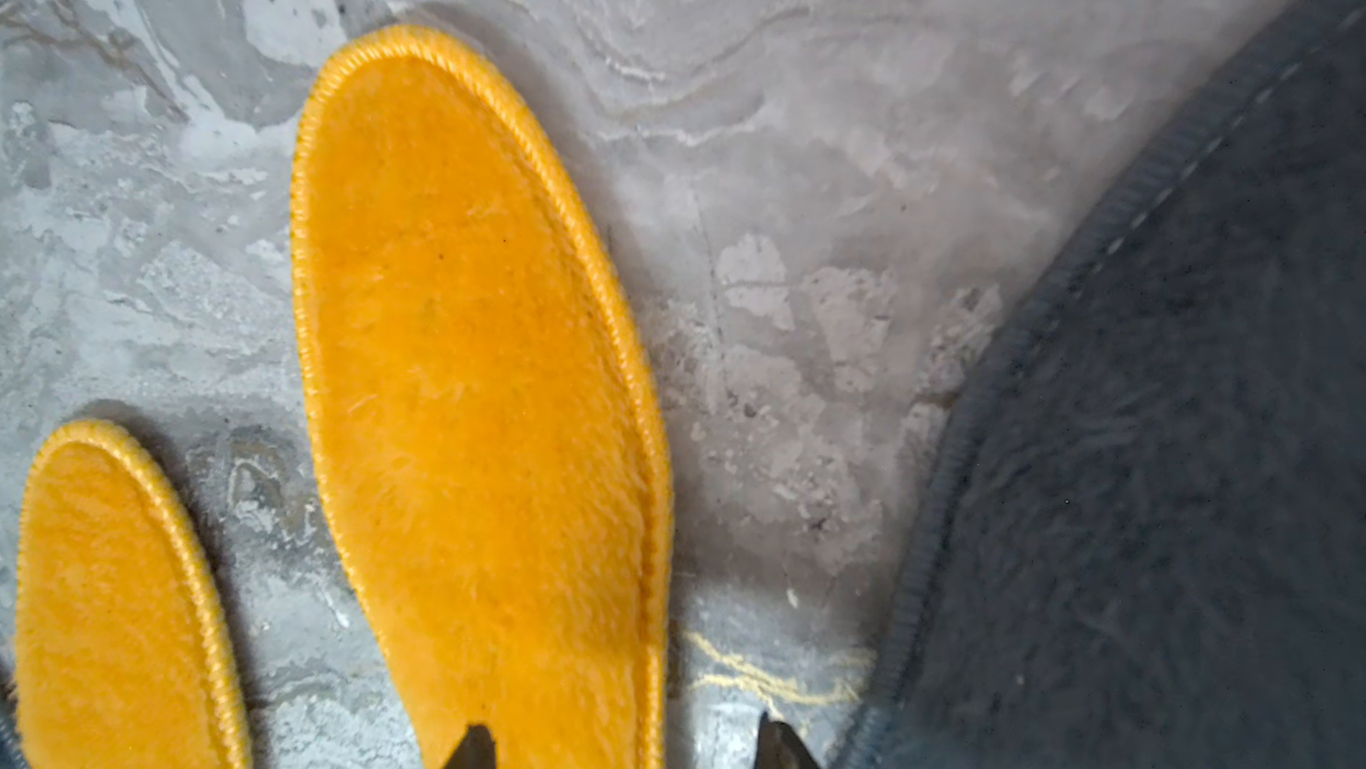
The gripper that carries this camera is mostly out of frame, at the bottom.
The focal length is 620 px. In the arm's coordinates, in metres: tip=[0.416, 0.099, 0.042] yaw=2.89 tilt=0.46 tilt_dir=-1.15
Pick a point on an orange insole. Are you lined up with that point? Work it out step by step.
Orange insole: at (481, 399)
Going straight down, the gripper lands at: (669, 692)
Error right in the image ≈ -0.039 m
Error up in the image ≈ 0.049 m
Image right, in the arm's axes = (cos(yaw), sin(yaw)) = (cos(2.89), sin(2.89)) = (-0.969, 0.249)
Image up, in the arm's axes = (-sin(yaw), cos(yaw)) = (-0.249, -0.969)
Move = error right × image right + error up × image up = -0.039 × (-0.969, 0.249) + 0.049 × (-0.249, -0.969) = (0.026, -0.057) m
Target = tip + move = (0.416, 0.099) + (0.026, -0.057) = (0.442, 0.042) m
Distance to move = √(0.026² + (-0.057)²) = 0.063 m
Lined up (within 0.02 m)? 0.063 ≥ 0.02, so no
